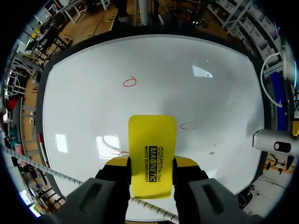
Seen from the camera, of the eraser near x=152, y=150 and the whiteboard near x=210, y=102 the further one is the whiteboard.
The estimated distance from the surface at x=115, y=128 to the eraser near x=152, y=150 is 0.134 m.
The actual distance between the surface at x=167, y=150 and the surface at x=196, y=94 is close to 0.161 m.
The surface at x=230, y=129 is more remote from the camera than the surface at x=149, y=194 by 0.112 m.
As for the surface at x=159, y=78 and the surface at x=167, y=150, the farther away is the surface at x=159, y=78.
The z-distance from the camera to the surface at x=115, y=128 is 0.198 m.
